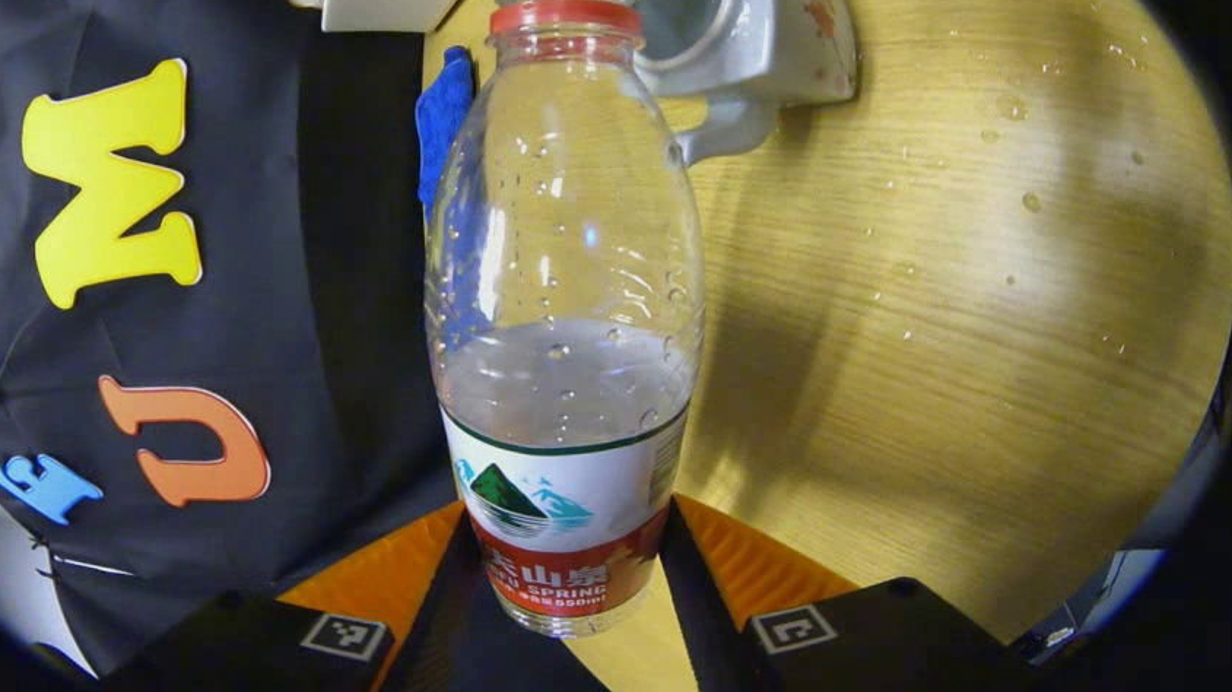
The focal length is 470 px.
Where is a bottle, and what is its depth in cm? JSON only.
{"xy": [567, 272], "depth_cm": 8.6}
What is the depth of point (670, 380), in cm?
9.7
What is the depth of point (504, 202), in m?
0.09
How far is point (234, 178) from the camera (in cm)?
46.6
